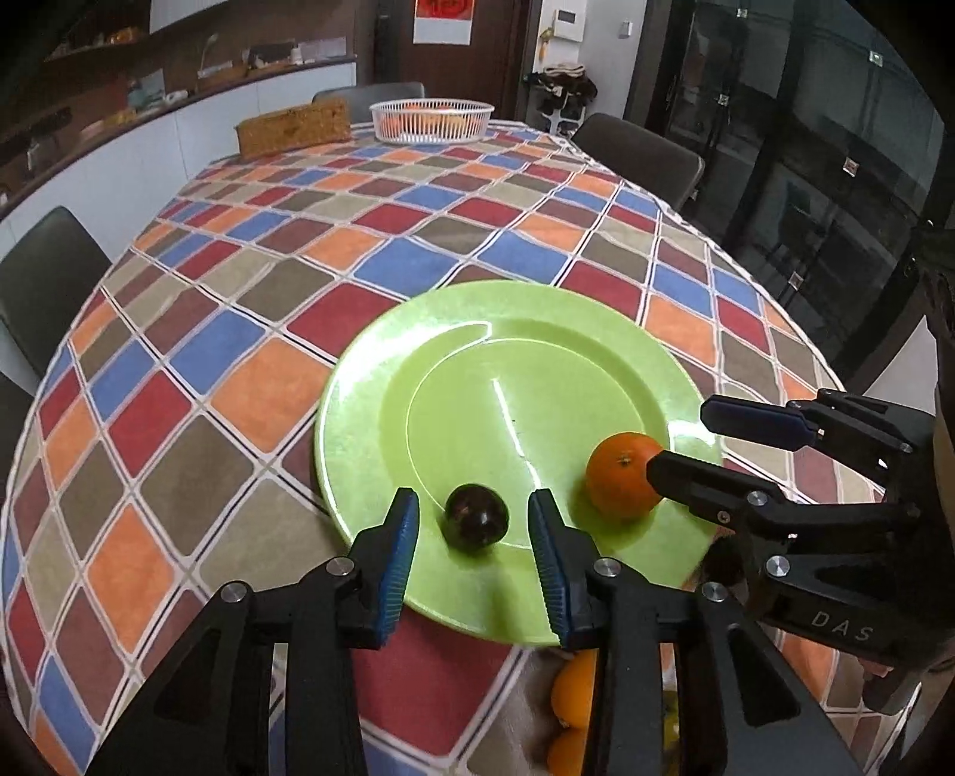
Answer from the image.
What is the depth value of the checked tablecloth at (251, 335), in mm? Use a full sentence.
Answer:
In camera coordinates, the checked tablecloth at (251, 335) has a depth of 228 millimeters.
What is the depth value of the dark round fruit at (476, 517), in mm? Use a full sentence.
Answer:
In camera coordinates, the dark round fruit at (476, 517) has a depth of 140 millimeters.
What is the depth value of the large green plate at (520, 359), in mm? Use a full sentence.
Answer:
In camera coordinates, the large green plate at (520, 359) has a depth of 223 millimeters.
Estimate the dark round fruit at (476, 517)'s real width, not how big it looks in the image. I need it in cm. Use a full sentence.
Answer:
The span of the dark round fruit at (476, 517) from edge to edge is 3 centimeters.
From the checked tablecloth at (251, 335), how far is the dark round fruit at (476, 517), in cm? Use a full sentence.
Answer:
The distance of the checked tablecloth at (251, 335) from the dark round fruit at (476, 517) is about 21 centimeters.
